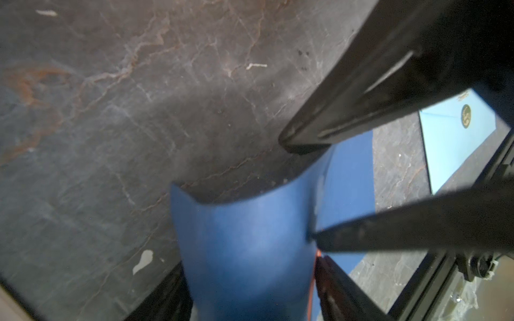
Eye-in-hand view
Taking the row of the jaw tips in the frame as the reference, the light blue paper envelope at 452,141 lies above it.
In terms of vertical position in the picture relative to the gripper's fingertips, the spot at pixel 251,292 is further down.
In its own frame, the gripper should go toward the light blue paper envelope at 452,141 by 26 centimetres to the right and 0 centimetres up.
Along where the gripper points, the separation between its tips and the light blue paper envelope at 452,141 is 16 centimetres.
